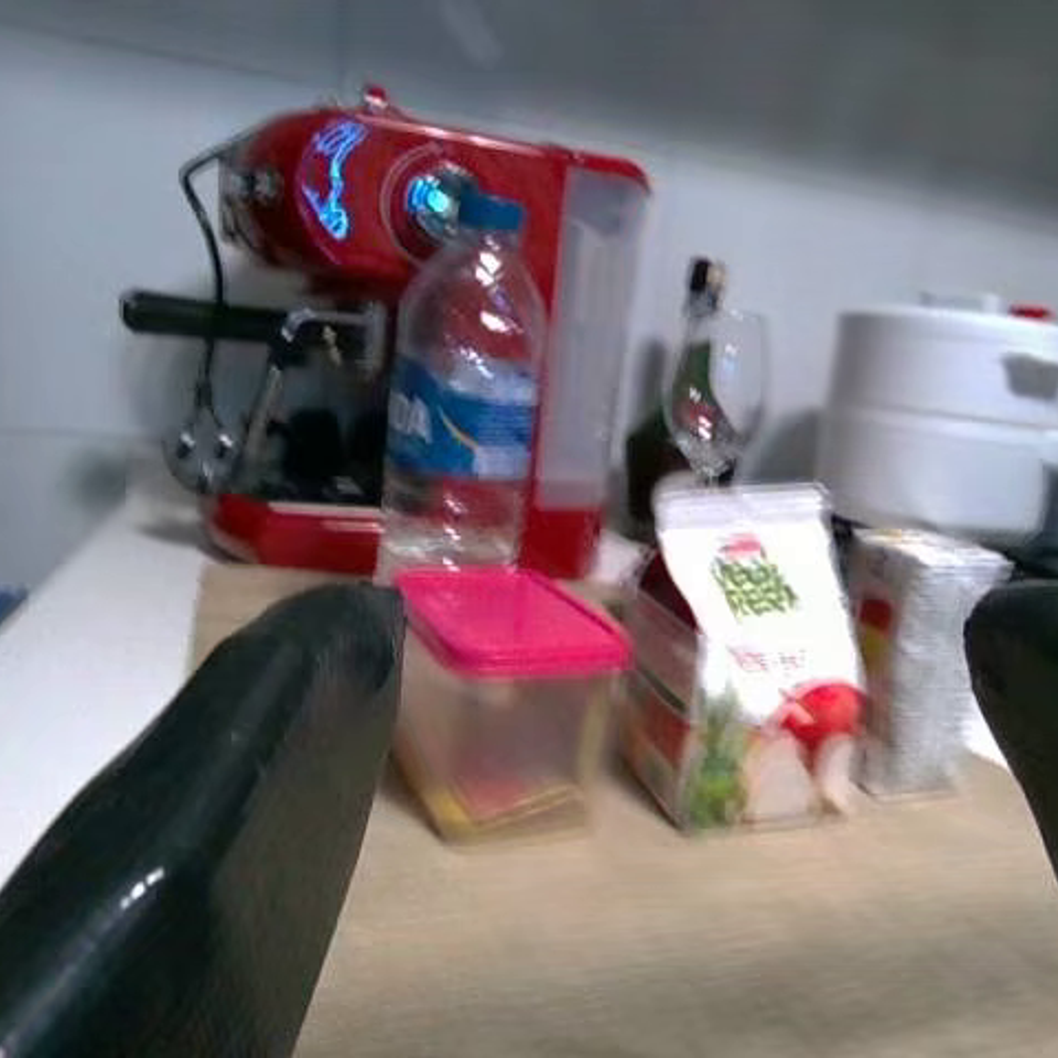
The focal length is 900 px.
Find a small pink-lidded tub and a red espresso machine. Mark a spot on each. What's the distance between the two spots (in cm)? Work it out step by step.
Small pink-lidded tub: pixel (514, 662), depth: about 25.3 cm
Red espresso machine: pixel (338, 197), depth: about 48.1 cm
Offset in the image plane: about 25.0 cm
Depth offset = 48.1 - 25.3 = 22.8 cm
Distance = sqrt(offset in the image plane^2 + depth offset^2) = sqrt(25.0^2 + 22.8^2) = 33.8 cm
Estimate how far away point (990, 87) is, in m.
0.832
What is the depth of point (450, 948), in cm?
22.8
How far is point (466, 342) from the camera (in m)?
0.346
